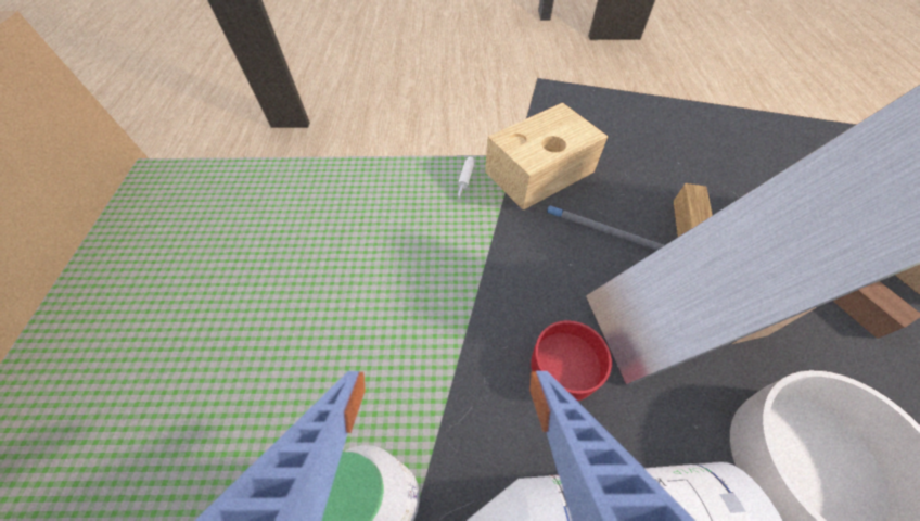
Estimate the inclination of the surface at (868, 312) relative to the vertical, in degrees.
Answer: 0
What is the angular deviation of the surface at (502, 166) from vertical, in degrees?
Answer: 0
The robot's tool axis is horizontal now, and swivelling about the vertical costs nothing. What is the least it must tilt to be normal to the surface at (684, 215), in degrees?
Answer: 0
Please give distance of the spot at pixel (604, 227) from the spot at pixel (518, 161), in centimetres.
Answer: 10
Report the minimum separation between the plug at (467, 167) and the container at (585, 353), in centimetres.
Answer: 16
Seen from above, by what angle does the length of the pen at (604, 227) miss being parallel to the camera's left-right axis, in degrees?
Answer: 26
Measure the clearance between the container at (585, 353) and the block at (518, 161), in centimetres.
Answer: 13
